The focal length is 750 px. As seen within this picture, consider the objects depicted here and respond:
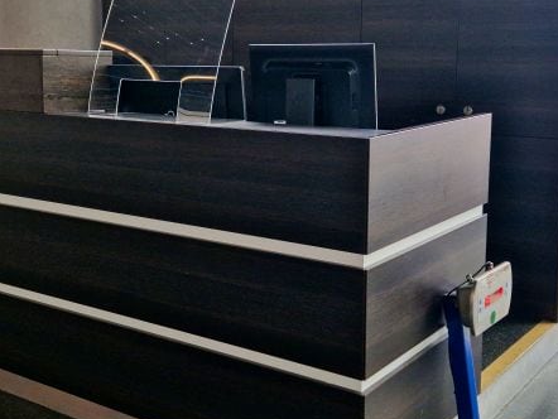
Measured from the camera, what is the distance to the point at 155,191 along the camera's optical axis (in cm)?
231

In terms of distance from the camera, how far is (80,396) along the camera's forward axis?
2.70 metres

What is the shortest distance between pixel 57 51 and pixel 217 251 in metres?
1.02

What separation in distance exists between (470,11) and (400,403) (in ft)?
6.56

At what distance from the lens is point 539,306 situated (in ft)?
11.6

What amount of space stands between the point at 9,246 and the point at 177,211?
852 mm

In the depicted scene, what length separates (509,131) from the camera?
3.49 m

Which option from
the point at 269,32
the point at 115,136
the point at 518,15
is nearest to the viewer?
the point at 115,136

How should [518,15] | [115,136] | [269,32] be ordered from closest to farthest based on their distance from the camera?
[115,136] < [518,15] < [269,32]

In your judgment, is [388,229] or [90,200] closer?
[388,229]

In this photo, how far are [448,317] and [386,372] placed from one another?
34 cm

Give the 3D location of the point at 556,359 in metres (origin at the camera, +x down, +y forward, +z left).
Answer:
(0.67, 3.43, -1.24)

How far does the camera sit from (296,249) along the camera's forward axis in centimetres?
206

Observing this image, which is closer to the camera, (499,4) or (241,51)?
(499,4)

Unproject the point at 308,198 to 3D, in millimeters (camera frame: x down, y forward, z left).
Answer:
(-30, 2016, -78)

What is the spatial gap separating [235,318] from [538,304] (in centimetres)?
188

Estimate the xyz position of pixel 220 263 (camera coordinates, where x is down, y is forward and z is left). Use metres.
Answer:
(0.16, 2.20, 0.17)

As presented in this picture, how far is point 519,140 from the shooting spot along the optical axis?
347 cm

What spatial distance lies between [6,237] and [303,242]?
1.29 meters

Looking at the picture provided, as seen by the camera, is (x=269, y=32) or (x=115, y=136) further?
(x=269, y=32)

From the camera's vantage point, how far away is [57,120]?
8.31 feet

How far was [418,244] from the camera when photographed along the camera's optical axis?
2.22m

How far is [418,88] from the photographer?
3.65 meters
